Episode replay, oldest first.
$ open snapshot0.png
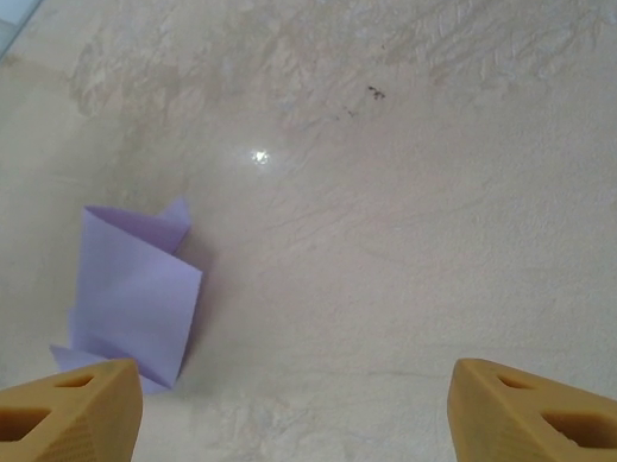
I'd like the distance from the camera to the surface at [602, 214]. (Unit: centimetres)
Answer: 18.1
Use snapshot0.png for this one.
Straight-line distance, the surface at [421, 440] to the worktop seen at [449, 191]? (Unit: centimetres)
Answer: 11.4
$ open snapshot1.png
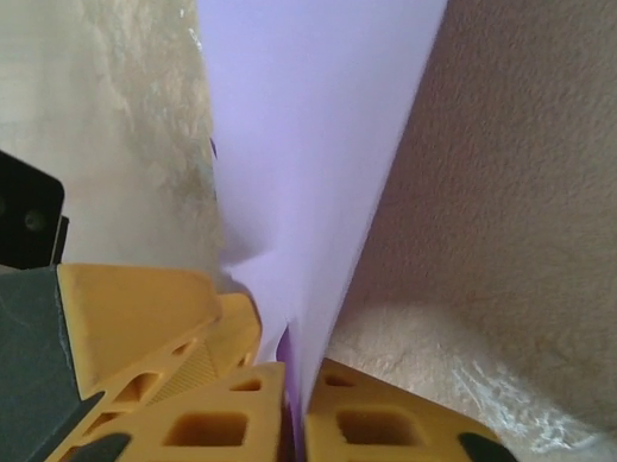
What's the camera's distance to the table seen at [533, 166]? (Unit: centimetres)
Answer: 7.5
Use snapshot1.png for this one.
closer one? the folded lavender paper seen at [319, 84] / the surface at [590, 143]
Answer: surface at [590, 143]
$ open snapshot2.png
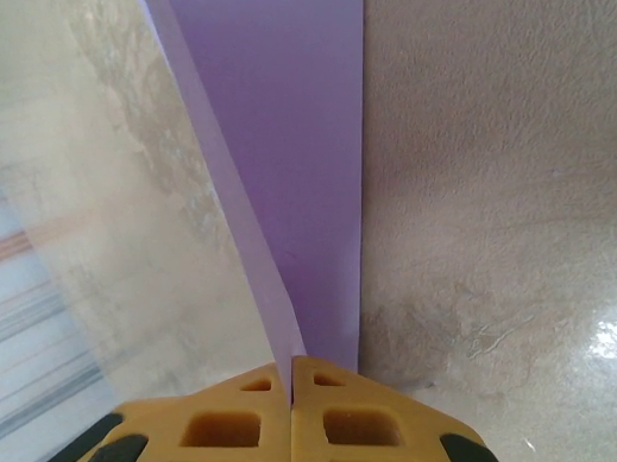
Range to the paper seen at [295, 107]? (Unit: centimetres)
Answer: 13.7
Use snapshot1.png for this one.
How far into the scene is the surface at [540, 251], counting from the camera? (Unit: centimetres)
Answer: 7.9
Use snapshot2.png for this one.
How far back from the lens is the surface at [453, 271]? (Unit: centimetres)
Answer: 12.8
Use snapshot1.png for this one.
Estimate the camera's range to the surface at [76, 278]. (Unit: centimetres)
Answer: 11.0
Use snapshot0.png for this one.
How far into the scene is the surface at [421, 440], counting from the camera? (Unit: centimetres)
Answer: 21.7
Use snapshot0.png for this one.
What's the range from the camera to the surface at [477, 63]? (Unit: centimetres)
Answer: 21.2
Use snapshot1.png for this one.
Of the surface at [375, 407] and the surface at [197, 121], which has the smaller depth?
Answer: surface at [375, 407]
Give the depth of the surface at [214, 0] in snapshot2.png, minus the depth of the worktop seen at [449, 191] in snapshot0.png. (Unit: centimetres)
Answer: -7.8
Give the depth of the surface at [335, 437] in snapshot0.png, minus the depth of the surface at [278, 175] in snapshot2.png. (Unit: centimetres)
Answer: 9.2
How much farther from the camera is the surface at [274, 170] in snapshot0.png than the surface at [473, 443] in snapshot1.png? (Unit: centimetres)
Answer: 21.8
